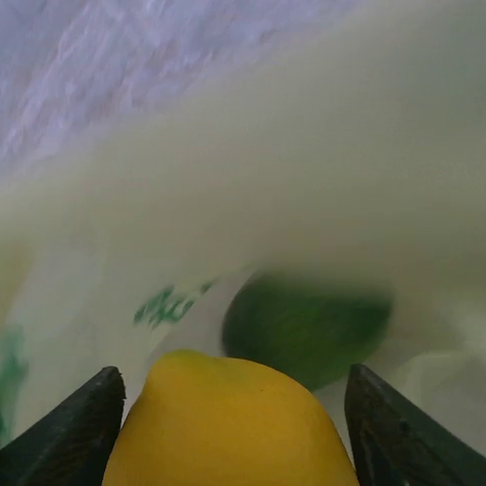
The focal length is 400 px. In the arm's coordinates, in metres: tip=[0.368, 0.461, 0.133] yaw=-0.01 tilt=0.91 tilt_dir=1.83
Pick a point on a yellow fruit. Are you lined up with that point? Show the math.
Yellow fruit: pixel (228, 425)
Going straight down, the gripper lands at: (235, 388)
Offset right in the image ≈ 0.002 m
Offset up in the image ≈ -0.009 m
Image right, in the arm's axes = (cos(yaw), sin(yaw)) = (cos(-0.01), sin(-0.01)) = (1.000, -0.010)
Image up, in the arm's axes = (-sin(yaw), cos(yaw)) = (0.010, 1.000)
Move = offset right · image right + offset up · image up = 0.002 · (1.000, -0.010) + (-0.009) · (0.010, 1.000) = (0.002, -0.009) m
Target = tip + move = (0.368, 0.461) + (0.002, -0.009) = (0.370, 0.452) m
Length of the move = √(0.002² + (-0.009)²) = 0.009 m
Lined up (within 0.02 m)? 0.009 < 0.02, so yes
